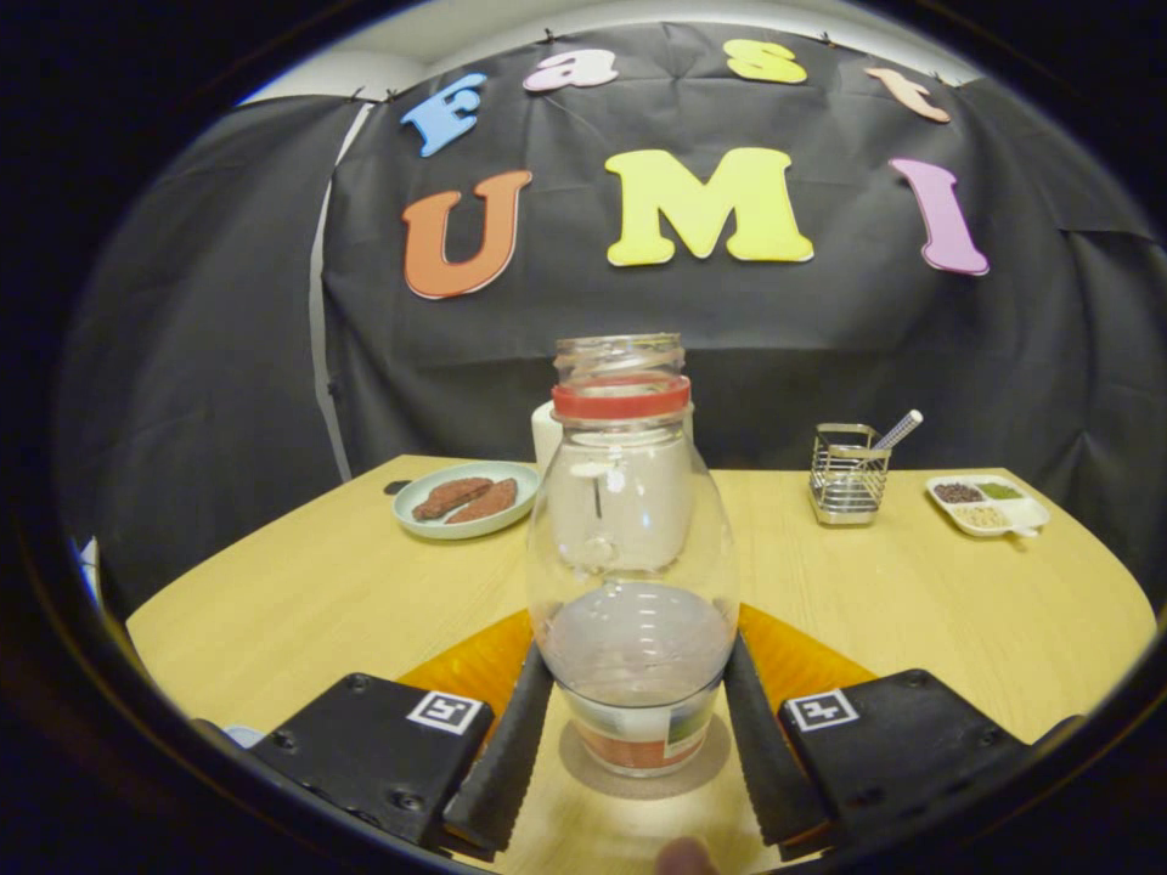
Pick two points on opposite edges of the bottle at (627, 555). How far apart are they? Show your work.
Physical span ~ 5.3 cm
Opposite edges: (528, 563), (732, 548)
Span in pixels = sqrt((732 - 528)**2 + (563 - 548)**2) = 205 px
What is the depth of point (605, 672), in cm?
9.2
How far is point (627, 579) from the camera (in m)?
0.090
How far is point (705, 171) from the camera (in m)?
0.513
